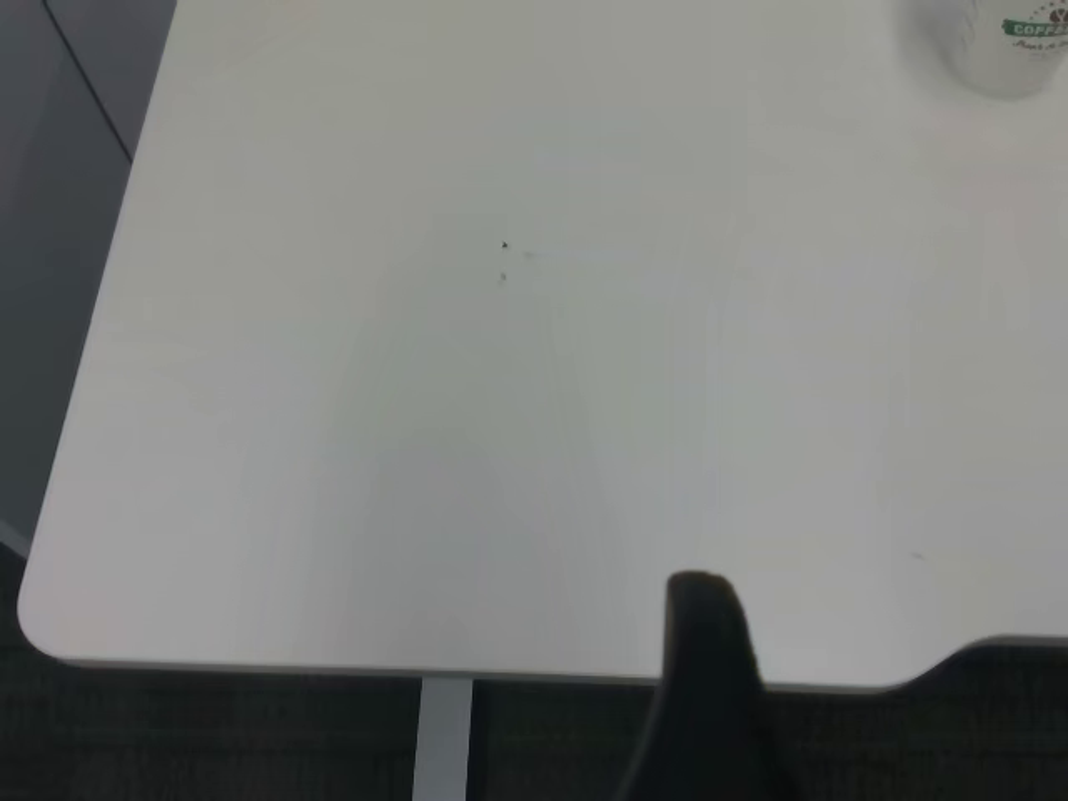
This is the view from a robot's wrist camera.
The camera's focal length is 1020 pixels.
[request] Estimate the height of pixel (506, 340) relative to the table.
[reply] 0 mm
